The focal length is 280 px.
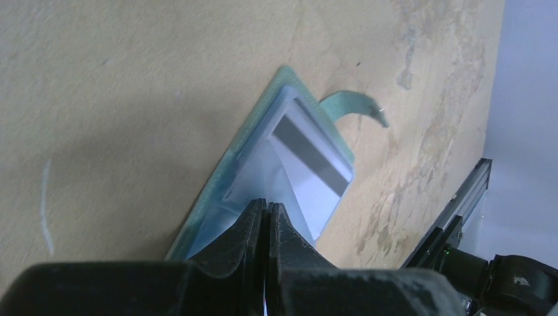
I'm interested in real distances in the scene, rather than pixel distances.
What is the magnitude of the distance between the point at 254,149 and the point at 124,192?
6.5cm

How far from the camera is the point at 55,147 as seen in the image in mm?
99

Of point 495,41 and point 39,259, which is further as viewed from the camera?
point 495,41

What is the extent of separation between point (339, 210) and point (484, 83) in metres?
0.416

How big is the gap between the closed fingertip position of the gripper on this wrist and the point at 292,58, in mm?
86

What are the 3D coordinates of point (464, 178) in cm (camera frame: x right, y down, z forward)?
(33.5, 3.4, 51.8)

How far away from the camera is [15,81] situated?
0.291ft

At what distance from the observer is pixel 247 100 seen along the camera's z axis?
0.151 meters

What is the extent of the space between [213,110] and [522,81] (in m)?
0.621

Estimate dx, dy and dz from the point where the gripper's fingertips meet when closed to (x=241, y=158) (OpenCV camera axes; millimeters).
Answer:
(-15, -25, 5)

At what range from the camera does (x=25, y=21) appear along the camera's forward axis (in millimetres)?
88

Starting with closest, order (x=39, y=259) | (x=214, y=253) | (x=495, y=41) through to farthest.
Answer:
(x=214, y=253) → (x=39, y=259) → (x=495, y=41)

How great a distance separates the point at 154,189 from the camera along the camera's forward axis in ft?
0.416

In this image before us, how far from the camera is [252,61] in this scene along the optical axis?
148 mm

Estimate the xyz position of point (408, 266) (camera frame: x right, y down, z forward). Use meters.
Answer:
(0.176, 0.150, 0.394)

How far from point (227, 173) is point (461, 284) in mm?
444

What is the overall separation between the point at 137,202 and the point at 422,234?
1.335ft

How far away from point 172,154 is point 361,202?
0.186m

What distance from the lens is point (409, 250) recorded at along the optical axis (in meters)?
0.388

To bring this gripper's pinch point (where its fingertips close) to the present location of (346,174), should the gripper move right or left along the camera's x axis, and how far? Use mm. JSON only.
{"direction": "right", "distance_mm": 56}

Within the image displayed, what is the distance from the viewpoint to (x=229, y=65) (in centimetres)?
13.9

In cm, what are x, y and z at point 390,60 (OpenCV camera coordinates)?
(9.4, -8.6, 24.5)

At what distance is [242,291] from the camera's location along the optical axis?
58mm

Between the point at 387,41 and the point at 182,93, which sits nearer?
the point at 182,93

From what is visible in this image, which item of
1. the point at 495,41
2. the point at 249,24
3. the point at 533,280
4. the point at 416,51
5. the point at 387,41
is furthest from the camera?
the point at 495,41

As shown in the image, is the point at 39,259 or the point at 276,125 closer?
the point at 39,259

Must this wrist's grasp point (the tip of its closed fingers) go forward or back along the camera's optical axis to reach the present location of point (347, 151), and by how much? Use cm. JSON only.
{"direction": "forward", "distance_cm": 7.7}
